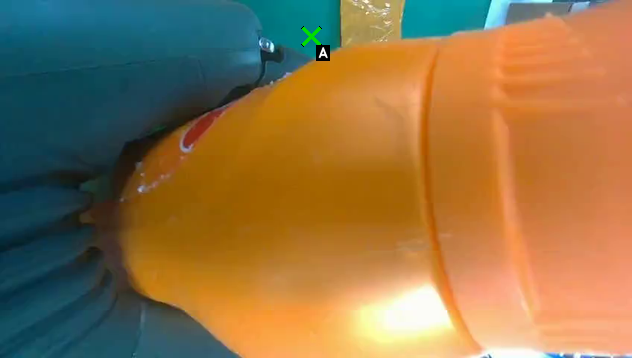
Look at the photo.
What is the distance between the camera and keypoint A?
Keypoint A sits 0.332m from the camera.

